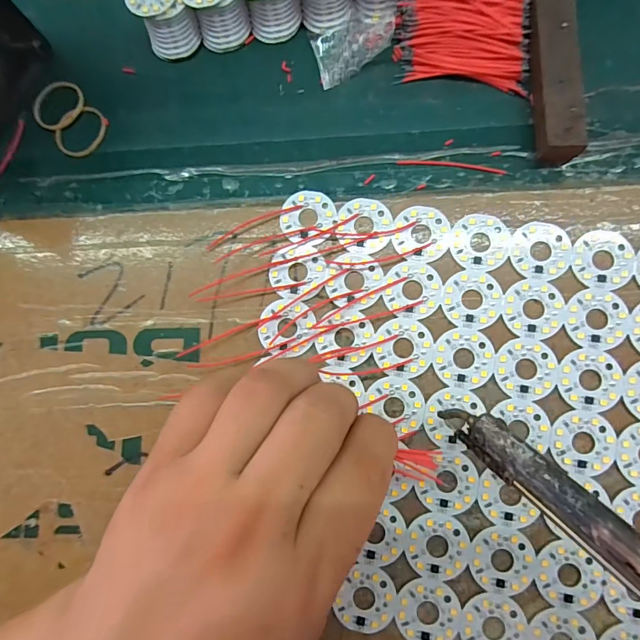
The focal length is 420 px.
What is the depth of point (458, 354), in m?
0.210
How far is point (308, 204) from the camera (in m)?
0.228
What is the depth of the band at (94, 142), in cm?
25.0
